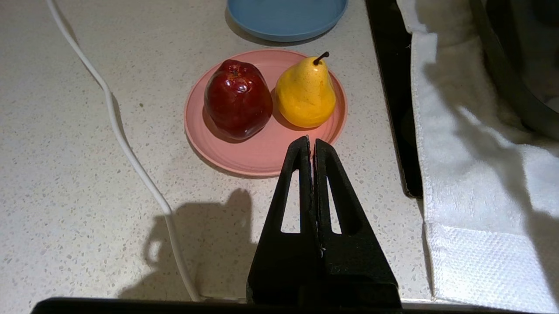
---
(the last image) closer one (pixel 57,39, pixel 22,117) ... pixel 22,117
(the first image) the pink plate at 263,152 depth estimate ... 13.2 inches
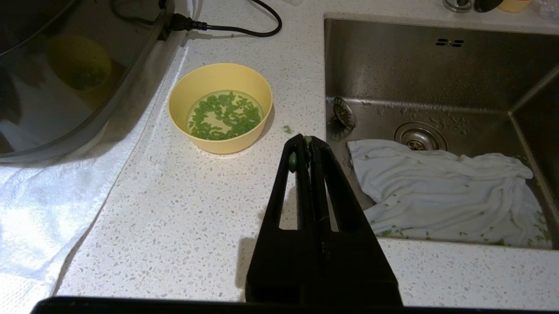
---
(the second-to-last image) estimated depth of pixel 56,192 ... 12.6 inches
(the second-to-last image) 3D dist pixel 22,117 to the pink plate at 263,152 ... 13.2 inches
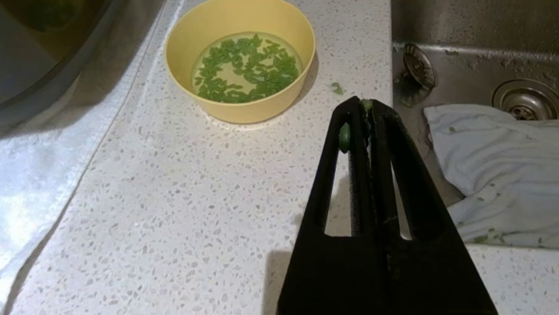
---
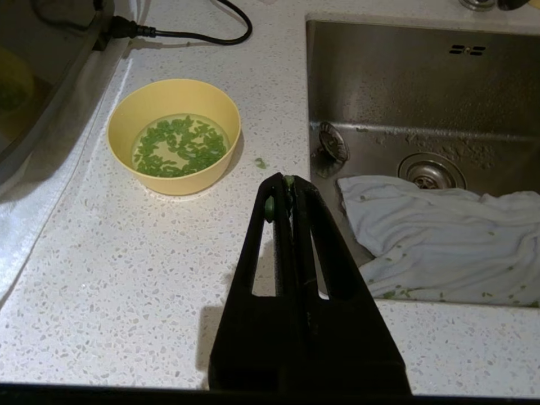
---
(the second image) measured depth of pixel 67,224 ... 12.2 inches
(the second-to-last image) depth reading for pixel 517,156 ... 18.1 inches
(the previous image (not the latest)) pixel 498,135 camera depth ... 18.7 inches
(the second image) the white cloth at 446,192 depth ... 18.4 inches
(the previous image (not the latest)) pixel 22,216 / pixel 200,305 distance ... 6.5 inches
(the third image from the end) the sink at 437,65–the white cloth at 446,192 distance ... 9.0 inches
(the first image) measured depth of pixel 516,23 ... 11.6 inches
